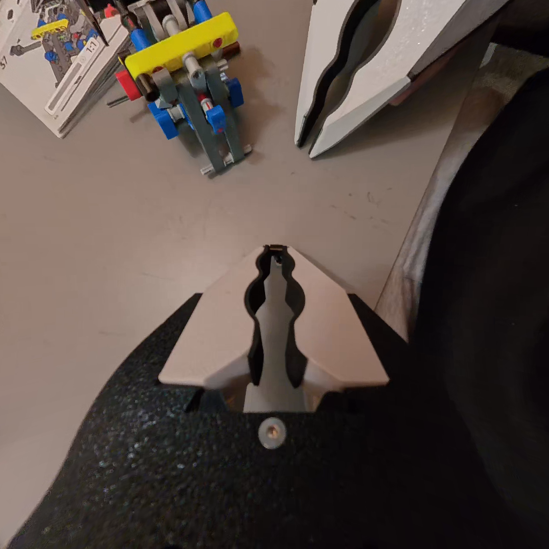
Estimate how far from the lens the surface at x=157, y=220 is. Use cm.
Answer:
Somewhere near 16.9 cm.
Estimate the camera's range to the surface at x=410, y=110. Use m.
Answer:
Estimated at 0.162 m.
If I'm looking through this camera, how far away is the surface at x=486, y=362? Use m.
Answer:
Maybe 0.139 m.
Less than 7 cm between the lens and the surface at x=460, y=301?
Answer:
No
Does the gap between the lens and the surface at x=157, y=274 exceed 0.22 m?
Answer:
No
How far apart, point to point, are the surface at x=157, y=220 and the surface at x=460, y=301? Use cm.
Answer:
Roughly 21.8 cm.
